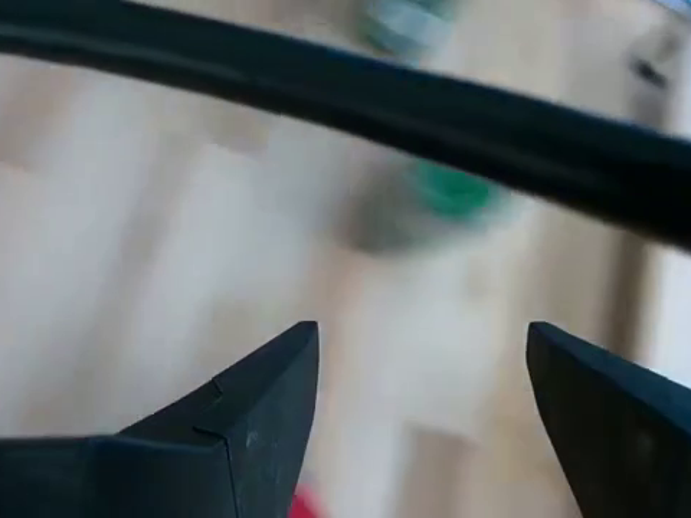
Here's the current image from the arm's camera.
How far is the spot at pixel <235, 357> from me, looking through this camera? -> 10.2 in
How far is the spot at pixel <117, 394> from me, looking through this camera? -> 9.7 in
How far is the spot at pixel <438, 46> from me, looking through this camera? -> 12.3 in
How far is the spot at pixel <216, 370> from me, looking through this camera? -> 10.1 in
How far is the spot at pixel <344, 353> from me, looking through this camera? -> 10.7 in
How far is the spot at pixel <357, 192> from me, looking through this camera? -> 11.3 in
